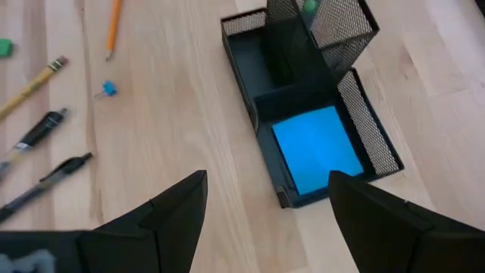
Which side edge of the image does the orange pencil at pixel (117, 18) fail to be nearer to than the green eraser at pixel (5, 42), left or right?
left

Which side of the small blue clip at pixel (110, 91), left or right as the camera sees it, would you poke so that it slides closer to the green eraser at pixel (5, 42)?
right

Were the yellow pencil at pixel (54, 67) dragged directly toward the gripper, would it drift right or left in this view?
right

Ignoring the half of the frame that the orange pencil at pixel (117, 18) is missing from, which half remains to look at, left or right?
left

